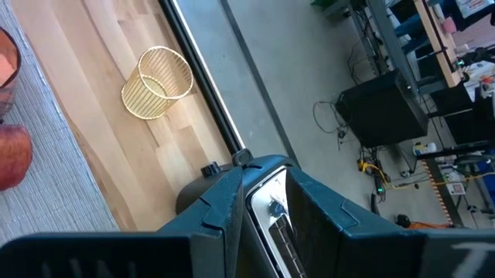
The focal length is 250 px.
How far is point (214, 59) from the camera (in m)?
1.64
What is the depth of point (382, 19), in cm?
230.8
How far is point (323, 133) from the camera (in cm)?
215.8
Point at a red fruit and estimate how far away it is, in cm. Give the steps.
Position in the image: (16, 150)
Opposite edges: (15, 125), (15, 185)
Apparent size = 185 − 125 = 60 px
Physical size ≈ 6.7 cm
Depth = focal length × physical size ÷ apparent size = 250 × 6.7 ÷ 60 = 27.9 cm
